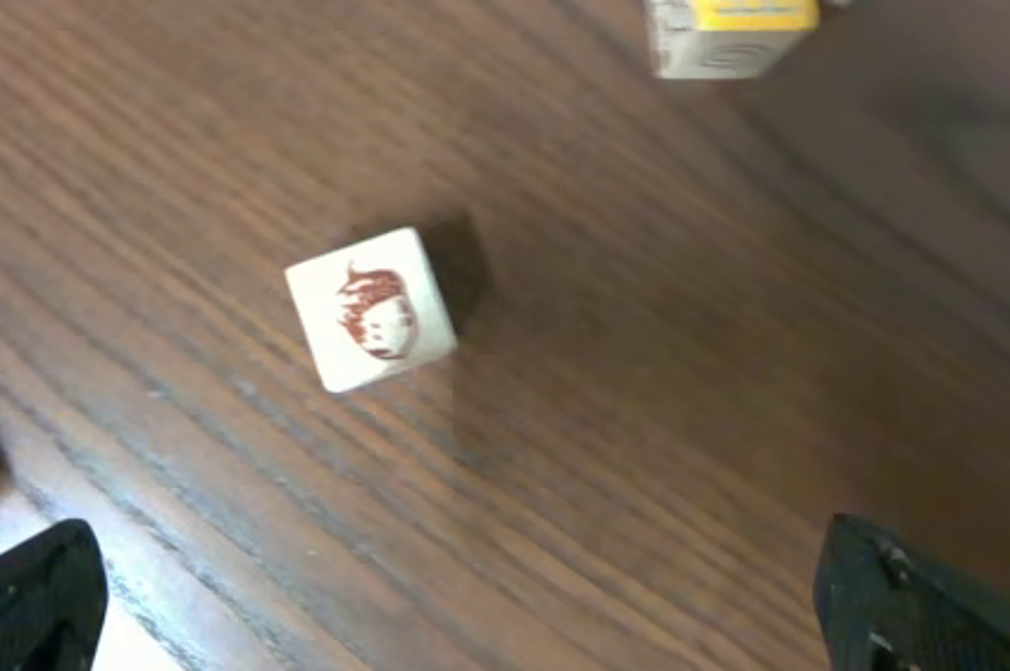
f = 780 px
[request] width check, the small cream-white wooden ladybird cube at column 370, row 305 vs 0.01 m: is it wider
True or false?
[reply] True
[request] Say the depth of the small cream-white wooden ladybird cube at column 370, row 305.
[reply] 174 mm
